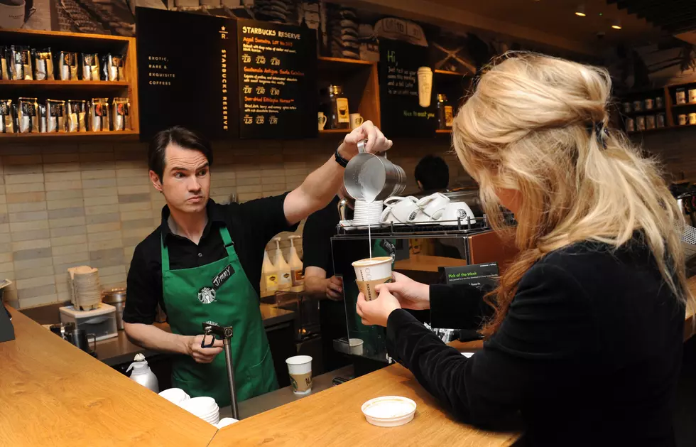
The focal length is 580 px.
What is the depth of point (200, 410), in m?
1.475
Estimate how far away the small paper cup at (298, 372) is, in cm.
183.8
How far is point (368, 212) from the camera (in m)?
2.016
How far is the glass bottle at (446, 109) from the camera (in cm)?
528.1
